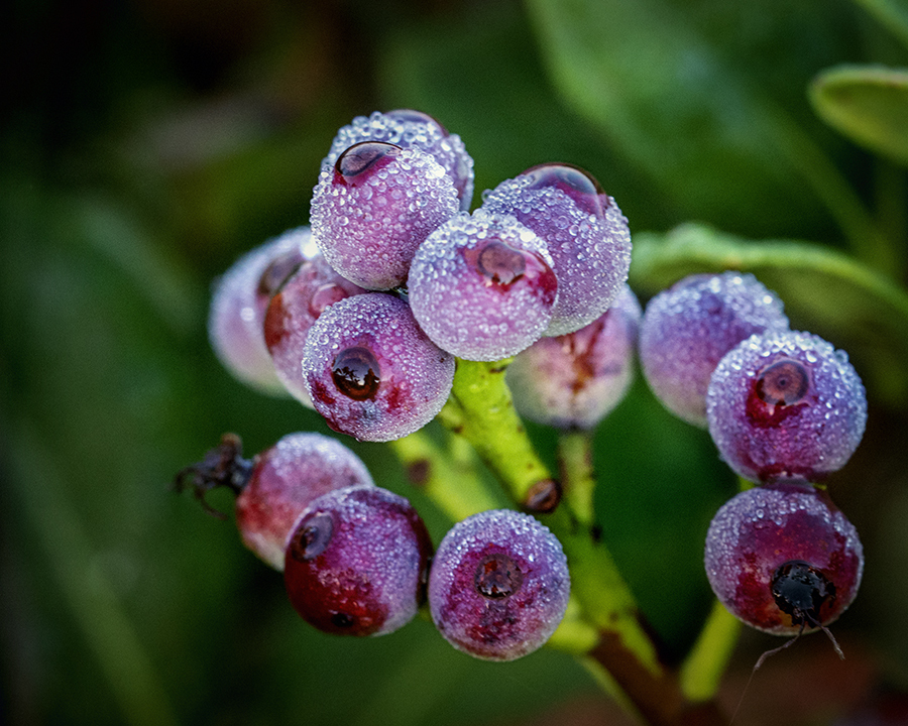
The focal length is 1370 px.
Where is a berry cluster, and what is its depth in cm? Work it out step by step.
Position in the image: (764, 445)
Opposite edges: (715, 275), (815, 626)
Size in pixels = √((815 - 715)² + (626 - 275)²) = 365 px
Physical size ≈ 1.7 cm
Distance from the camera = focal length · physical size / size in pixels = 1370 · 1.7 / 365 = 6.4 cm
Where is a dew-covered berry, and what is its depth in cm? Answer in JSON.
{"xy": [275, 485], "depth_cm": 7.1}
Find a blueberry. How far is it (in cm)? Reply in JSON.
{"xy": [571, 238], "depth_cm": 6.2}
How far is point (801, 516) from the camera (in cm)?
6.3
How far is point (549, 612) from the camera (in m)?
0.063
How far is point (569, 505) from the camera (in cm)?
7.0
